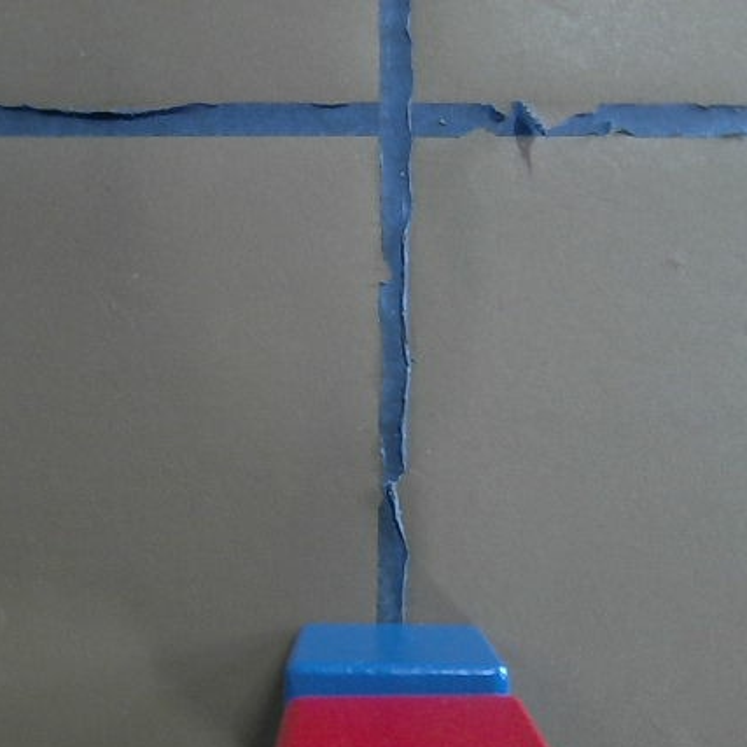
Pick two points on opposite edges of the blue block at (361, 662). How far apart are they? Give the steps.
True span ≈ 5.0 cm
Edges: (287, 666), (497, 656)
Apparent span = sqrt((497 - 287)^2 + (666 - 656)^2) = 210 px
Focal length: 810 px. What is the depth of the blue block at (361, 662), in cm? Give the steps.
Depth = focal length * true span / apparent span = 810 * 5.0 / 210 = 19.3 cm
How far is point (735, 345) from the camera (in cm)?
23.2
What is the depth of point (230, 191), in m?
0.234
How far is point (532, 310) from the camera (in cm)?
23.2
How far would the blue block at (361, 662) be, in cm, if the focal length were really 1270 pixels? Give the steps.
Depth = focal length * true span / apparent span = 1270 * 5.0 / 210 = 30.2 cm
